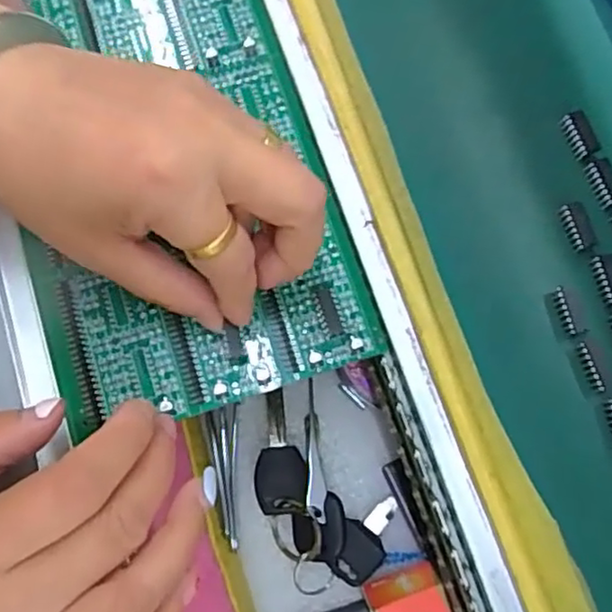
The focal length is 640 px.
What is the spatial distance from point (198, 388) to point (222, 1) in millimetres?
175

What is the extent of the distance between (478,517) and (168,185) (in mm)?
159

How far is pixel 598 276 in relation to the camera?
0.247 m

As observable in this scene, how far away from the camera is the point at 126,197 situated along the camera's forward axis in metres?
0.183

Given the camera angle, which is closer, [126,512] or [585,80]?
[126,512]

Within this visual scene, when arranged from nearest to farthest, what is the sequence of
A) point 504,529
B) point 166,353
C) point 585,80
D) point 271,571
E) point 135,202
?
point 135,202 → point 504,529 → point 166,353 → point 585,80 → point 271,571

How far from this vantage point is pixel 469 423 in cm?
23.4

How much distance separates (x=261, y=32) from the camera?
11.19 inches

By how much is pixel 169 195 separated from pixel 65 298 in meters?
0.095

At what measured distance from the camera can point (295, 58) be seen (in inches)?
10.93

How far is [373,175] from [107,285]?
4.57 inches

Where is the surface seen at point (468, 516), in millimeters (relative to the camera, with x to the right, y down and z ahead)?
(60, 77, 234)

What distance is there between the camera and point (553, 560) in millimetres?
221

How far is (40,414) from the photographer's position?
209mm

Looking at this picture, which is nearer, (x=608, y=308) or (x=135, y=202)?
(x=135, y=202)

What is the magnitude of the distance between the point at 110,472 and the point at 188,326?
74 millimetres

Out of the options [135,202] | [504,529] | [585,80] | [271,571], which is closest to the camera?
[135,202]

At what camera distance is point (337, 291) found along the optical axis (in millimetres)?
257

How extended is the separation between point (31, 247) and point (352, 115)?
139 millimetres

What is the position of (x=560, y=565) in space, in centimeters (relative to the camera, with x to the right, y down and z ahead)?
(8.8, 9.0, 22.1)

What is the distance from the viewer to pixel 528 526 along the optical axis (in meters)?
0.223

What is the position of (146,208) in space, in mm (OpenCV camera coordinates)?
(-47, -28, 186)

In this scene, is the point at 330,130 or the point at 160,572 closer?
the point at 160,572
